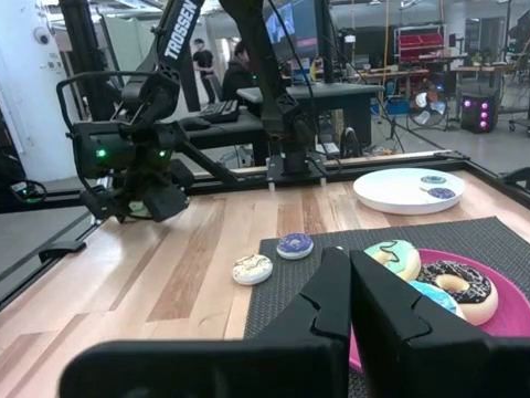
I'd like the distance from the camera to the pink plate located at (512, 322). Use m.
0.313 metres

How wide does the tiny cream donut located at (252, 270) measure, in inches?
1.9 inches

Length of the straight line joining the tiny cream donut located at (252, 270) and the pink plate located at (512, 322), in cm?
27.4 centimetres

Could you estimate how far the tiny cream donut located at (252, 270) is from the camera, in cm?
42.8 centimetres

